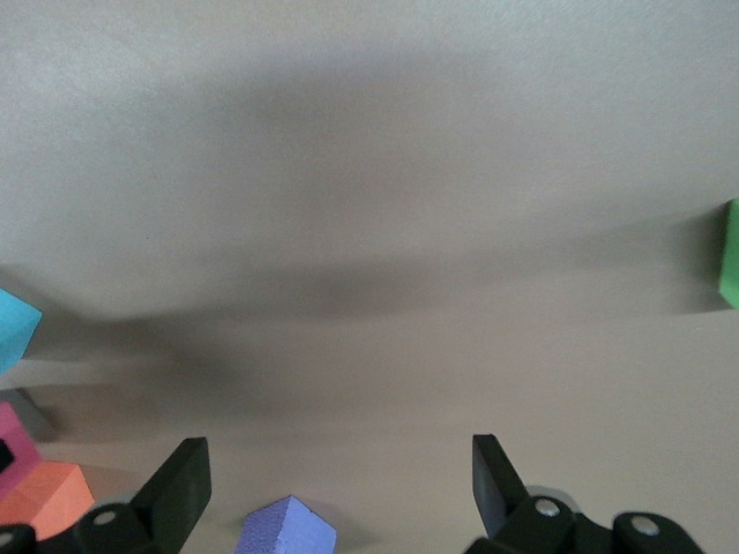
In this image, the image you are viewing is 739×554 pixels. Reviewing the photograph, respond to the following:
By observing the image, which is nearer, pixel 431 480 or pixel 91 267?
pixel 91 267

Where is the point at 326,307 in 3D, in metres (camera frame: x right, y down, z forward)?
(-0.030, 0.019, 0.293)

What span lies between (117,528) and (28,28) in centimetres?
25.7

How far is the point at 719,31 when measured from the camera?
0.20 metres

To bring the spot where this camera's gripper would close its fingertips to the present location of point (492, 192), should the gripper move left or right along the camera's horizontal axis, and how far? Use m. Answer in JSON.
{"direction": "right", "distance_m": 0.077}

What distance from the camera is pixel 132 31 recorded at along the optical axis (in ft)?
0.74

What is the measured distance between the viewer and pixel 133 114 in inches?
9.67

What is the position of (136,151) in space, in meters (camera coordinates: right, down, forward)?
(-0.136, -0.073, 0.256)

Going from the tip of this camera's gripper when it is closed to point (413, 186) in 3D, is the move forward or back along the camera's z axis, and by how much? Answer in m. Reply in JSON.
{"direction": "forward", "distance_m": 0.085}

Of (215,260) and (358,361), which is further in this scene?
(358,361)

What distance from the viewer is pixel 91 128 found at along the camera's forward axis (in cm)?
25.2

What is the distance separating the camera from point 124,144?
0.836 ft

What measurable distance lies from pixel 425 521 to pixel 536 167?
1.038 ft

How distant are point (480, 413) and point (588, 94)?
0.715ft

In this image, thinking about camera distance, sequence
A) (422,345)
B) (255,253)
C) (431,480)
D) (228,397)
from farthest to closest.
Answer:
(431,480)
(228,397)
(422,345)
(255,253)

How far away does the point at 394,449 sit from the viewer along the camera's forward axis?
35.1 centimetres

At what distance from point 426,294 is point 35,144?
25.0cm

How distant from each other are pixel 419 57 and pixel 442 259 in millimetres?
111

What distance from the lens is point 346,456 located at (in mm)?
360

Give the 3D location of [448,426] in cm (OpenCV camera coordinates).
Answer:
(5.7, 11.0, 33.3)

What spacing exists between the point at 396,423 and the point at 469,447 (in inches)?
2.36

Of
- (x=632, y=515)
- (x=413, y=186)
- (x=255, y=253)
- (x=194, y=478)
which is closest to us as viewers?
(x=632, y=515)

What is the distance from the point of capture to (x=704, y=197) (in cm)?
23.4

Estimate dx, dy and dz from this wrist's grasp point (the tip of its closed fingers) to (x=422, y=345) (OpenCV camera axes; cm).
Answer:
(4.4, -1.5, 13.6)

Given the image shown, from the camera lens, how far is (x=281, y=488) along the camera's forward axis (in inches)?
15.36

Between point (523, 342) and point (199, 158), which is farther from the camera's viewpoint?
point (523, 342)

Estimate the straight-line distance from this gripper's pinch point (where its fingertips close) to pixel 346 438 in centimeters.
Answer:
19.7
